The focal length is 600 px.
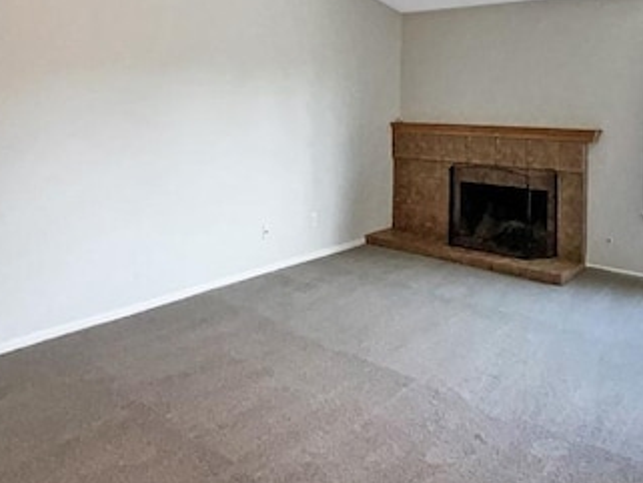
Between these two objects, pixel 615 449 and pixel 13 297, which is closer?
pixel 615 449

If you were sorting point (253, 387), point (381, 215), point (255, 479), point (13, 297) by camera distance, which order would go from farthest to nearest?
point (381, 215), point (13, 297), point (253, 387), point (255, 479)

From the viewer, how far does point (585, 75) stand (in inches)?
189

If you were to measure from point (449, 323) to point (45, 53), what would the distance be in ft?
9.71

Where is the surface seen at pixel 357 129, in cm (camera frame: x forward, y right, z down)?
(585, 37, -111)

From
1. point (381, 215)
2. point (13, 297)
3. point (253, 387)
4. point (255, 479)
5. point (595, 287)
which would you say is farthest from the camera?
point (381, 215)

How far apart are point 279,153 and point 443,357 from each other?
8.10 feet

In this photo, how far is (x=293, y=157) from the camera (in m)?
5.28

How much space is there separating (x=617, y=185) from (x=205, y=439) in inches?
150

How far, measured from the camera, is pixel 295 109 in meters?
5.21

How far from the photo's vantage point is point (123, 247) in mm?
4218

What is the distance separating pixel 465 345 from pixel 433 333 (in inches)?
10.0

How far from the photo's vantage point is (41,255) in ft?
12.6

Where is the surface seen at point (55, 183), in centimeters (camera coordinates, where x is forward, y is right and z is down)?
(383, -158, -36)

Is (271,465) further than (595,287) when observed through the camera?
No

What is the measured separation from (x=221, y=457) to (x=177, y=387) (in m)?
0.72

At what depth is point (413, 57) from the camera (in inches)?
240

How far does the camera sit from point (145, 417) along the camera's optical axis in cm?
289

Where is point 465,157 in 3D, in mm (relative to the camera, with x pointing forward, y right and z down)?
(5648, 1403, -816)

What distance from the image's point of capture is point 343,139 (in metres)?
5.72

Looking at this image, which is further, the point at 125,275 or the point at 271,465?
the point at 125,275

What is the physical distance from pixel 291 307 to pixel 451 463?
2087 millimetres

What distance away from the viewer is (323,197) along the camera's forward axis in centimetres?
562
